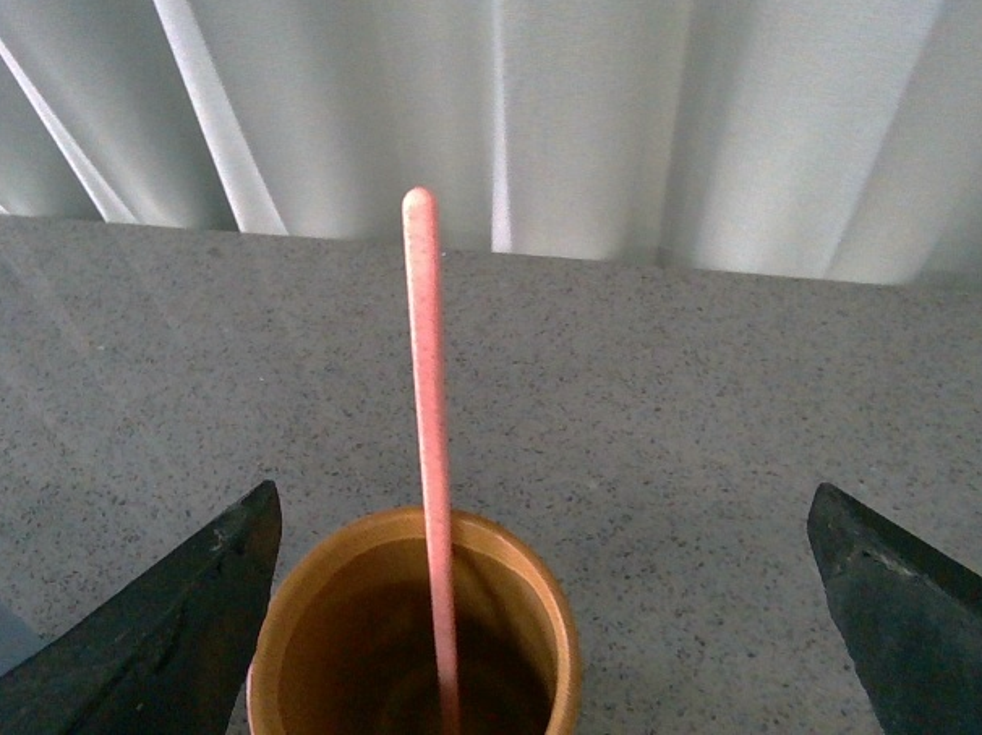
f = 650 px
Is the holder at <415, 628> leftwards compared to the claw?
A: Yes
B: No
Answer:
A
By how much should the gripper move forward to bring its tips level with the holder at <415, 628>?
A: 64mm
B: 34mm
Answer:
A
What's the image-vertical offset of the holder at <415, 628> from the gripper's line in the wrist camera?
A: down by 117mm
B: up by 117mm
Answer:
A
